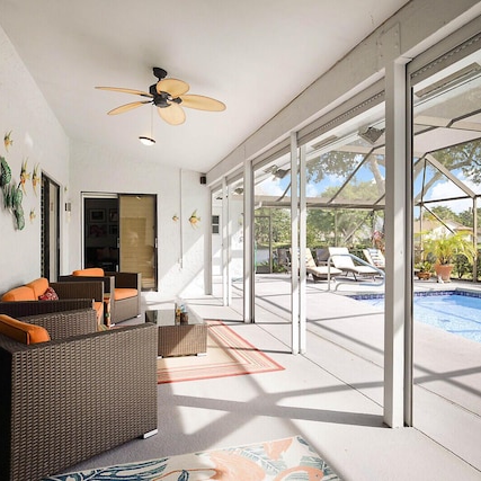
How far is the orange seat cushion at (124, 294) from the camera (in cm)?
540.0
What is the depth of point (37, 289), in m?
4.004
